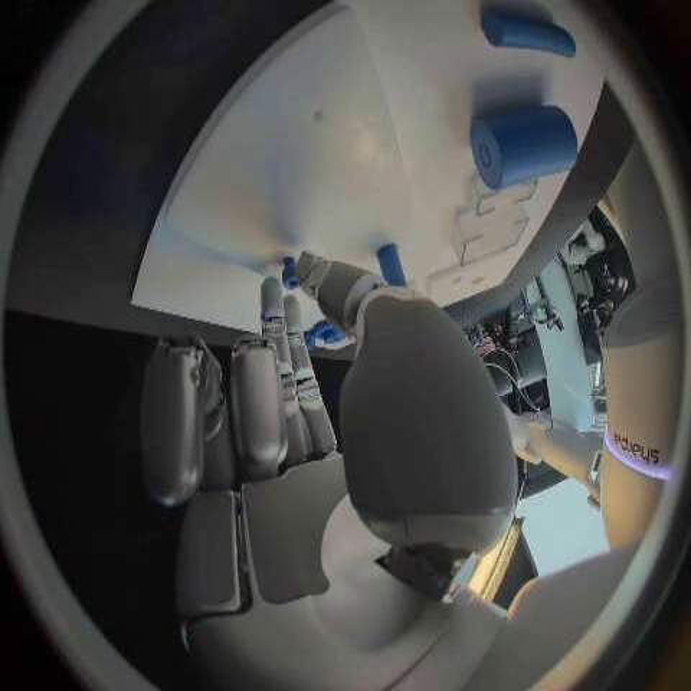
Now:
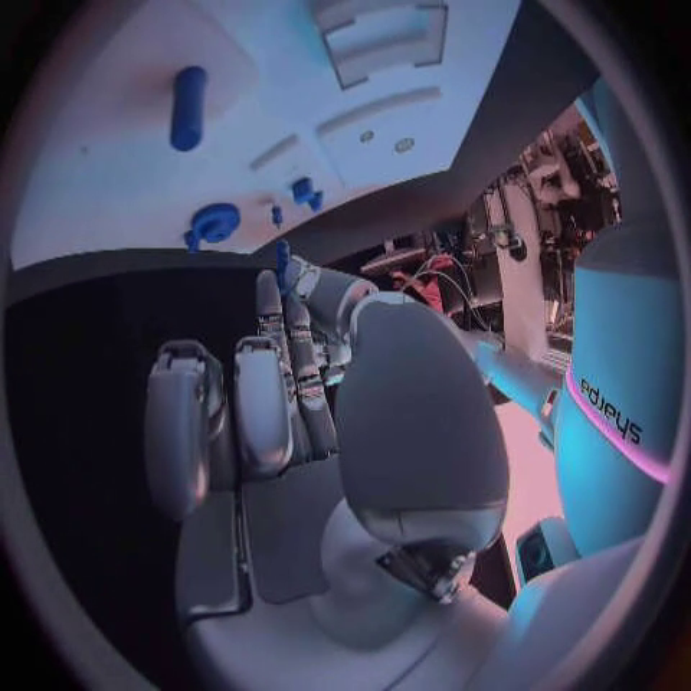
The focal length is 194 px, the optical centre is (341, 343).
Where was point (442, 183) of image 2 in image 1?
[495, 293]
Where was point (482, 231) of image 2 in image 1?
[521, 311]
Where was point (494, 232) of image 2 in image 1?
[532, 310]
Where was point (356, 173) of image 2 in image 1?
[439, 299]
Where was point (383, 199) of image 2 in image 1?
[449, 310]
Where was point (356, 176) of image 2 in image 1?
[438, 300]
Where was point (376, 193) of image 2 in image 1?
[446, 308]
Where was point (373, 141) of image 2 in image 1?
[458, 281]
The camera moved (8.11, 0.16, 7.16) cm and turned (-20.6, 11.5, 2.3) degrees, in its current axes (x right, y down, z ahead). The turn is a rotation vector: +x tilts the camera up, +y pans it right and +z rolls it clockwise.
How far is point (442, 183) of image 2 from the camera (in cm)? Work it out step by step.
Match in image 1: (495, 293)
Lens distortion: too large to triangulate
Estimated depth ≈ 28.2 cm
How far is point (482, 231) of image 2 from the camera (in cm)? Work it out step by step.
Match in image 1: (521, 311)
Lens distortion: too large to triangulate
Estimated depth ≈ 114.1 cm
